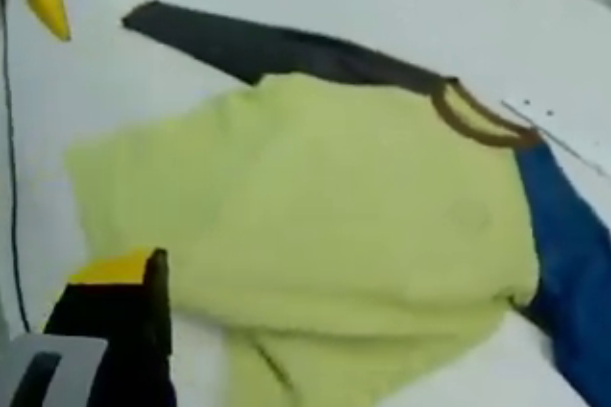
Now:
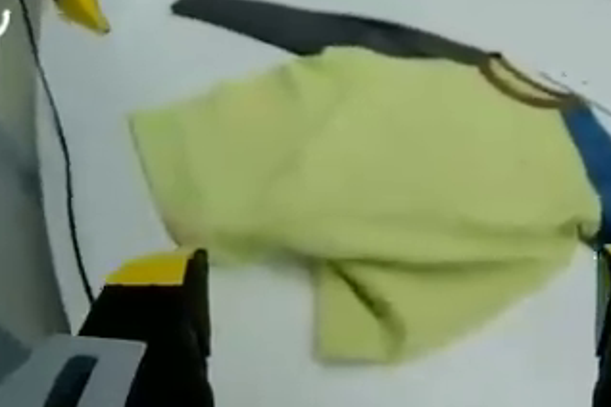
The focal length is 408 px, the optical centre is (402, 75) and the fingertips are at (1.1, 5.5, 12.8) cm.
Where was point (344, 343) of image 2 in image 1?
out of view
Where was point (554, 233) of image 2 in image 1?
[483, 301]
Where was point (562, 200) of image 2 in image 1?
[499, 260]
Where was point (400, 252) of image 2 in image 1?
[314, 320]
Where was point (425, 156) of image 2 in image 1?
[356, 206]
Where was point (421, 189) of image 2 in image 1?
[347, 245]
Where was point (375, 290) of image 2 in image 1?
[286, 359]
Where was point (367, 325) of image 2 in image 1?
[278, 392]
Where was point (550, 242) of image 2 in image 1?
[477, 311]
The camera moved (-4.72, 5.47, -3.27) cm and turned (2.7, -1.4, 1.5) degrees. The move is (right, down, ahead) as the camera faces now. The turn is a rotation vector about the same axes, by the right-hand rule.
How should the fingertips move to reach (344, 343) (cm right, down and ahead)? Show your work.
Same point in image 1: out of view, so can't triangulate
Depth by eye ≈ 20.0 cm
Right of the camera ≈ -3.4 cm
Down from the camera ≈ 15.7 cm
Offset = (right, down, depth) − fingertips = (-3.4, 15.7, 20.0) − (1.1, 5.5, 12.8) = (-4.5, 10.2, 7.2) cm
If I closed now, would that point be between the fingertips? no
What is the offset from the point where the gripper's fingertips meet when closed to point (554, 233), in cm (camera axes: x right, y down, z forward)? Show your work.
Same point in image 1: (483, 301)
Lens distortion: too large to triangulate
Depth by eye ≈ 28.9 cm
Right of the camera ≈ 12.0 cm
Down from the camera ≈ 12.5 cm
Offset = (right, down, depth) − fingertips = (12.0, 12.5, 28.9) − (1.1, 5.5, 12.8) = (10.9, 7.0, 16.1) cm
If I closed now, would that point be between the fingertips? no
